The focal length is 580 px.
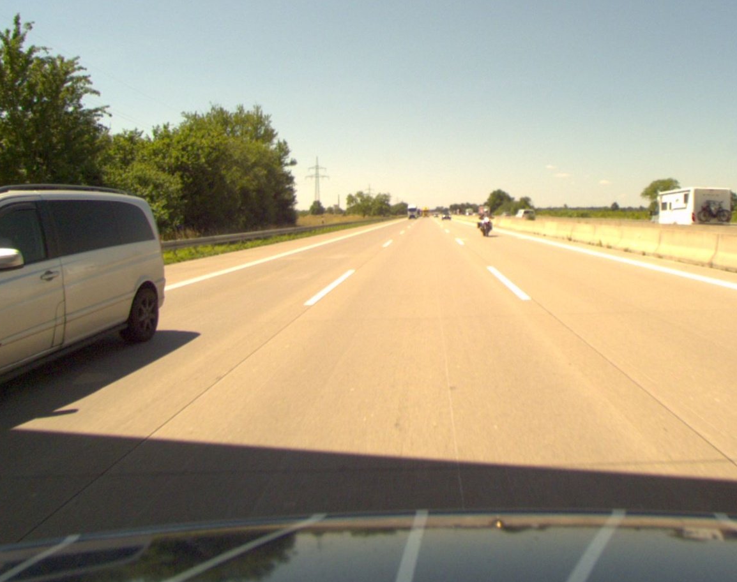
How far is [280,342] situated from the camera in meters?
7.98

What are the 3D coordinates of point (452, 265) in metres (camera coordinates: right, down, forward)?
(2.56, -0.79, 17.30)

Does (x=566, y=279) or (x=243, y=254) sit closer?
(x=566, y=279)

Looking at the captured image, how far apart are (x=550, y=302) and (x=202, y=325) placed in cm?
580

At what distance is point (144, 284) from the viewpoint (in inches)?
298

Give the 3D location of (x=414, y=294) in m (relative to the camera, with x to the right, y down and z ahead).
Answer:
(0.97, 0.04, 11.72)

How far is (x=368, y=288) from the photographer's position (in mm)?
12894

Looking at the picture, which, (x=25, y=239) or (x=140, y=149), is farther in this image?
(x=140, y=149)

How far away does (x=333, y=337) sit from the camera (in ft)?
26.4

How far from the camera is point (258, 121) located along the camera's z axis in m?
56.5

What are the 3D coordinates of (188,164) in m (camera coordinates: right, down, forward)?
(-10.17, -7.34, 33.70)

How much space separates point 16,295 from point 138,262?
2183 millimetres

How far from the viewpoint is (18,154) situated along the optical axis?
89.6 ft

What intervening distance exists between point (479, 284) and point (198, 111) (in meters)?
53.2

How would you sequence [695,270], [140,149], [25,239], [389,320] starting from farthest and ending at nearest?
[140,149] > [389,320] > [25,239] > [695,270]

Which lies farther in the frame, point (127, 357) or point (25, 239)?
point (127, 357)

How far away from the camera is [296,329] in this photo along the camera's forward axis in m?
8.66

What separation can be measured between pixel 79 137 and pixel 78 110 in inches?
52.8

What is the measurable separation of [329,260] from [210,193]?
1743 cm

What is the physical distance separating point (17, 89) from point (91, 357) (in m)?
26.9

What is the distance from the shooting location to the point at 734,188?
2896 cm

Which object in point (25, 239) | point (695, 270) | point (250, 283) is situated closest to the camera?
point (695, 270)

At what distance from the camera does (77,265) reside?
6428 mm
